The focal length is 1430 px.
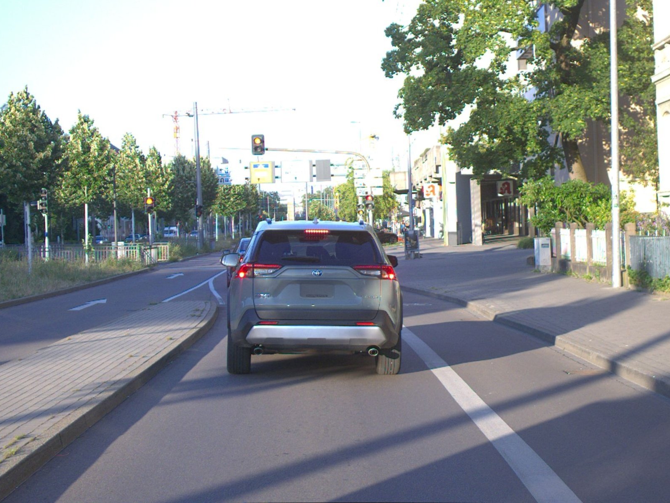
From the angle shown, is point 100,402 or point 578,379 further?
point 578,379

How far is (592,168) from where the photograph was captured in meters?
46.2

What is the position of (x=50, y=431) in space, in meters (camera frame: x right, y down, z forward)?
(-2.05, 1.29, 10.36)

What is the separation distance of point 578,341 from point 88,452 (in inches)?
417

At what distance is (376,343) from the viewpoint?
46.4 ft

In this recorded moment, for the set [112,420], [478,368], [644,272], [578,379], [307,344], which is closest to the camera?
[112,420]

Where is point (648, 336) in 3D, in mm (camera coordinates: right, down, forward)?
(4152, 1124, 18979)

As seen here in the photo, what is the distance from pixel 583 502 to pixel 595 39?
42.7 m

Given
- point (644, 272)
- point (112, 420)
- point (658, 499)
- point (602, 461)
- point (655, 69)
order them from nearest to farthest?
point (658, 499), point (602, 461), point (112, 420), point (644, 272), point (655, 69)

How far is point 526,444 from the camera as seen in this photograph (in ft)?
34.6

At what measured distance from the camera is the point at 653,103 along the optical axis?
49.4 m

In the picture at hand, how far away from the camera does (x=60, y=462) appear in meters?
9.50

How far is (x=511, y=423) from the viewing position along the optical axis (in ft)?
38.5

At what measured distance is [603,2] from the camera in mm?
49284

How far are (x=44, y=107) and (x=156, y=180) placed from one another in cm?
3054

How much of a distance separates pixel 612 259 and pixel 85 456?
25031 millimetres

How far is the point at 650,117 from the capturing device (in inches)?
1944

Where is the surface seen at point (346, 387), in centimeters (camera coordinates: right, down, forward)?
(11, 136, 1442)

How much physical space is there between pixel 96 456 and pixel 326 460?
160cm

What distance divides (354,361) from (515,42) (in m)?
27.2

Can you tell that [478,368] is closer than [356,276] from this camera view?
No

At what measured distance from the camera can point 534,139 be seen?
42.9 m

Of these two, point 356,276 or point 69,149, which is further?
point 69,149
